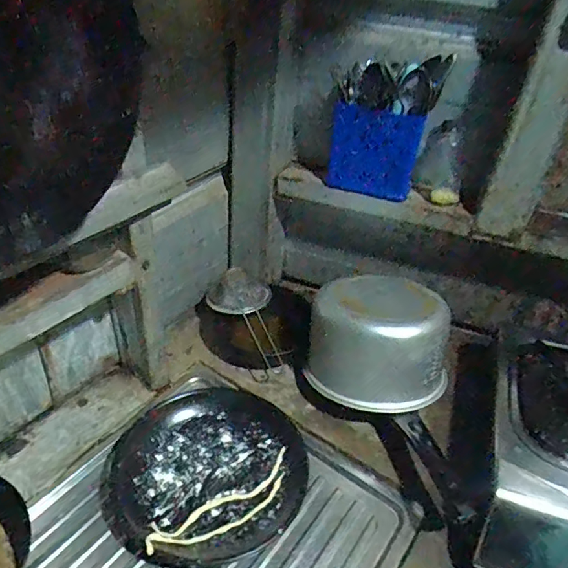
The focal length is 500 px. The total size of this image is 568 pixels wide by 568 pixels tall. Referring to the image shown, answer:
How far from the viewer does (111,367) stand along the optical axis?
0.813 meters

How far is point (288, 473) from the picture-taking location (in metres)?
0.703

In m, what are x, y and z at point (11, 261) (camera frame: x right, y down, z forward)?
(-0.281, -0.023, 0.515)

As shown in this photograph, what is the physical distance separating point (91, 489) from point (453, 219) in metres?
0.663

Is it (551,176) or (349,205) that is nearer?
(551,176)

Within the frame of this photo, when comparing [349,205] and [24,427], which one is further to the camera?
[349,205]

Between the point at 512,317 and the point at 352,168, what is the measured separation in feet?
1.281

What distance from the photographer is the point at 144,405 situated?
779 mm

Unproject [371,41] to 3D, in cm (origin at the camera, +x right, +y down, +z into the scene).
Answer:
(12.2, -34.2, 70.2)

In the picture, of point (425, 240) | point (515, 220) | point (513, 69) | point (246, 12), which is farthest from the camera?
point (425, 240)

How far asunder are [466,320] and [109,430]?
65.1 cm

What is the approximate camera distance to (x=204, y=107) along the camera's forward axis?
0.791 meters

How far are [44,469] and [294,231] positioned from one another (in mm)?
562

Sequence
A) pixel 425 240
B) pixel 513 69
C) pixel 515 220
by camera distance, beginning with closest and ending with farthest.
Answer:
pixel 513 69
pixel 515 220
pixel 425 240

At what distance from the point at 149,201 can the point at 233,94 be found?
27.1cm

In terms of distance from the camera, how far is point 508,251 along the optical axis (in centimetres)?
79.1

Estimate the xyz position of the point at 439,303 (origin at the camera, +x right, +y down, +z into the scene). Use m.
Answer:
(0.267, 0.033, 0.856)

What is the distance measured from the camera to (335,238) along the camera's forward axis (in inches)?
36.23

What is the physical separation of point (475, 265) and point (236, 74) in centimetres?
50.3

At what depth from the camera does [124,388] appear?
2.629 ft

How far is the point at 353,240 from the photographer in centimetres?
90.8

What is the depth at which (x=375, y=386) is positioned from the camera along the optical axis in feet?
2.528

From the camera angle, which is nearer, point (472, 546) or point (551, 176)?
point (472, 546)
